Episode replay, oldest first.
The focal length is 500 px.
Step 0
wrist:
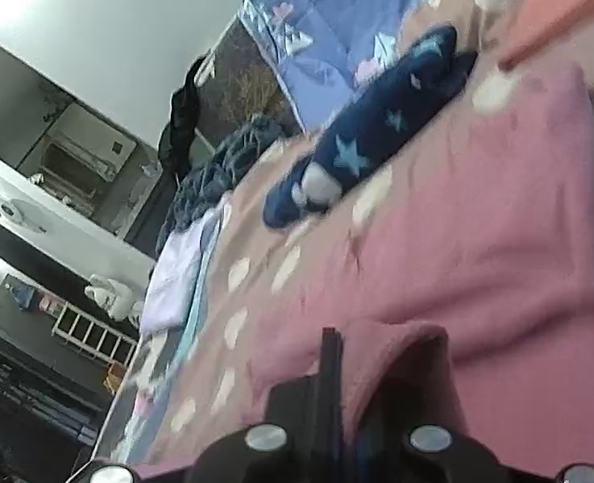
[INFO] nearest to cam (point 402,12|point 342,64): Point 402,12
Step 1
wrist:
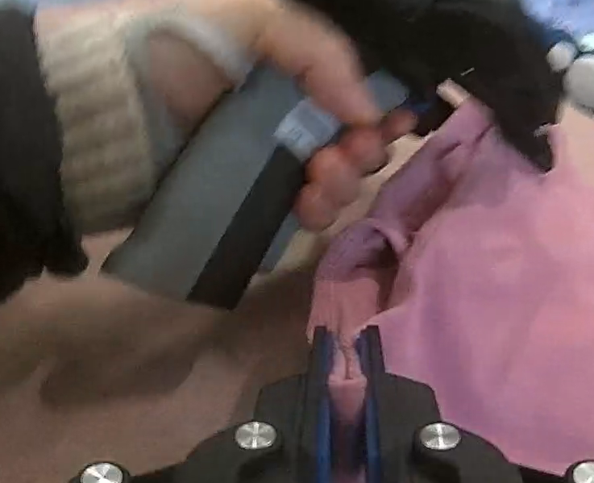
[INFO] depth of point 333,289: 17.5 centimeters
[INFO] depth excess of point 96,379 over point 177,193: 3.7 centimeters
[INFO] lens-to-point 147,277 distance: 13.2 centimeters
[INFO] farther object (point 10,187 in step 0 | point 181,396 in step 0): Point 10,187 in step 0
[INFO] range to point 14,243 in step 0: 368.7 centimeters
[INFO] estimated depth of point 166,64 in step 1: 13.3 centimeters
